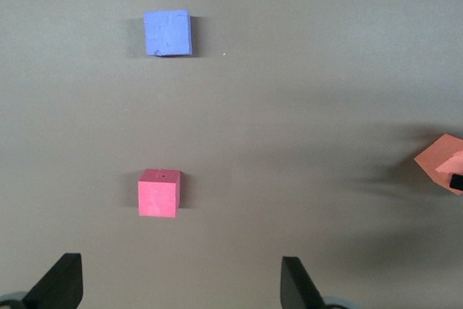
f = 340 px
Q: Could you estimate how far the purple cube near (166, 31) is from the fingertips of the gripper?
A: 38.1 centimetres
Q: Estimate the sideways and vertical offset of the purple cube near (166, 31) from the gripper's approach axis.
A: left: 4.1 centimetres; up: 19.6 centimetres
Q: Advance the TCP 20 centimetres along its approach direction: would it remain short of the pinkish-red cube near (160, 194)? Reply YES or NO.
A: YES
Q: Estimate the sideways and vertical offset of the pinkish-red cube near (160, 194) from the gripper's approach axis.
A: left: 5.8 centimetres; down: 4.3 centimetres
